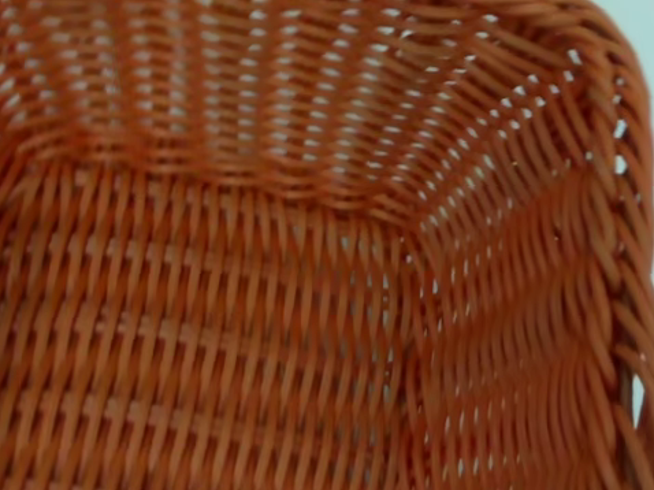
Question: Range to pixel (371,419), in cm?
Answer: 29 centimetres

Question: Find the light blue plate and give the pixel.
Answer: no light blue plate visible

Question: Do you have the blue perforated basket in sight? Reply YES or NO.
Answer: NO

